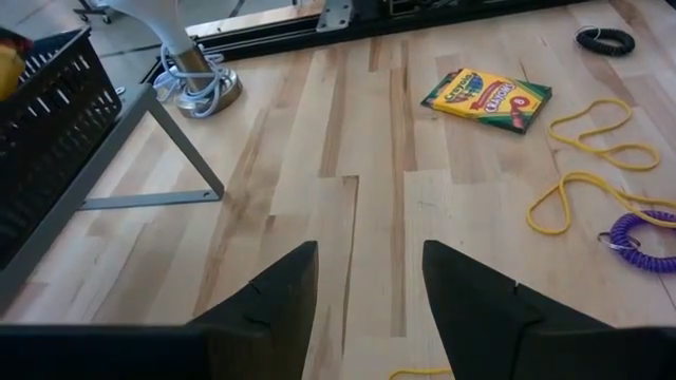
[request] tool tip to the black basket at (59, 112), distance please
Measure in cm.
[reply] 20.3
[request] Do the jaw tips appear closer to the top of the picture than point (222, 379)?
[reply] yes
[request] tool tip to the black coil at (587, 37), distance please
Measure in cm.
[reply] 43.9
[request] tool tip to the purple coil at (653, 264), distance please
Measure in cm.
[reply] 23.3
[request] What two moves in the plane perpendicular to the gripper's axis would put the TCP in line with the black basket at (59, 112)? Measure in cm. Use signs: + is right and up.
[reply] (-17.3, 3.3)
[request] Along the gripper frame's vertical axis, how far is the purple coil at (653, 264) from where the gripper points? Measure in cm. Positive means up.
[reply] -6.7
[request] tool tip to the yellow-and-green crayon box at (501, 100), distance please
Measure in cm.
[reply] 31.5
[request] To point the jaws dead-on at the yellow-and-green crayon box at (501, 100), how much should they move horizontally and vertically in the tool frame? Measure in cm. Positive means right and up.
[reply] (15.6, 2.5)
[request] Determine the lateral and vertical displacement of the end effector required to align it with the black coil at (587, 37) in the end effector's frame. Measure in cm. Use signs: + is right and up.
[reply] (27.3, 9.2)
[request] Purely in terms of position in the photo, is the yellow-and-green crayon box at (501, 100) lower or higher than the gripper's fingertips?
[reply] higher
